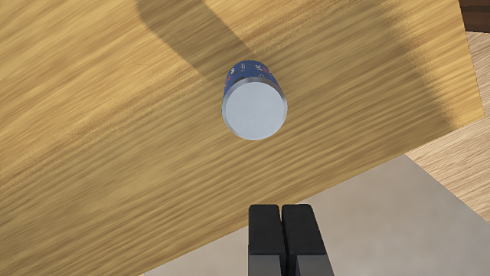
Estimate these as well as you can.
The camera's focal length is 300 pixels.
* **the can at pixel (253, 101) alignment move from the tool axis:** left 0.8 centimeters, then up 0.0 centimeters
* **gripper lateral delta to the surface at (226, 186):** left 4.8 centimeters
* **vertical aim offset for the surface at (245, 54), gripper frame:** up 3.1 centimeters
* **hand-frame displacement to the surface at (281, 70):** right 3.1 centimeters, then up 1.0 centimeters, then forward 31.6 centimeters
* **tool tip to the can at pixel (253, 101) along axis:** 19.2 centimeters
